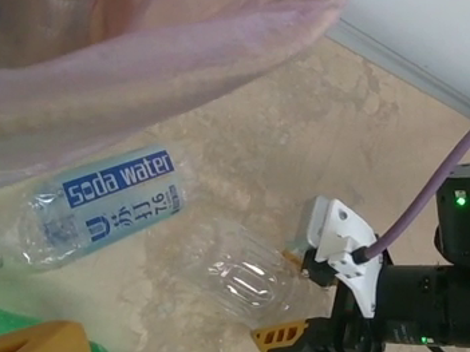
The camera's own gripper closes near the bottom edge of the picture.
Q1. fingertips to the blue-capped bottle at x=102, y=201 under 10 cm? (Y/N)
A1. N

